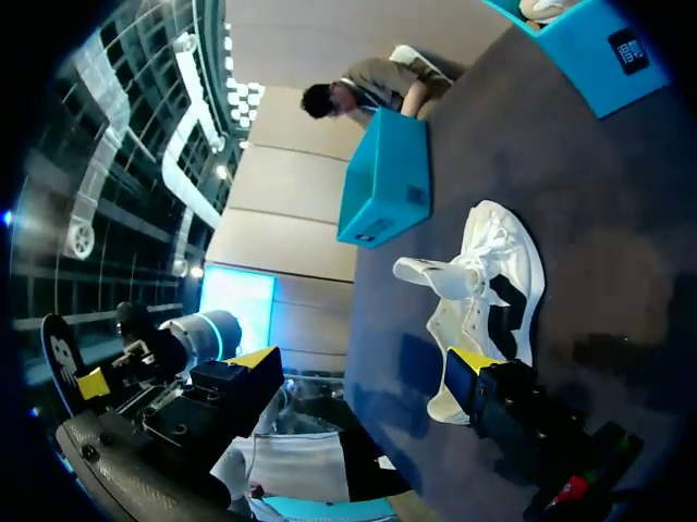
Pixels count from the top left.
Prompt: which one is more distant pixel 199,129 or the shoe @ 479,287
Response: Pixel 199,129

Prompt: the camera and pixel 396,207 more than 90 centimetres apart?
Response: No

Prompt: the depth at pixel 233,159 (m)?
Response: 4.965 metres

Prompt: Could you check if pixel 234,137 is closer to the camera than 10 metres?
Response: Yes

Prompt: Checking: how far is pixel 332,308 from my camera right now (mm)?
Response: 2048 millimetres

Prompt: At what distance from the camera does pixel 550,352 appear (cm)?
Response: 18.7 centimetres

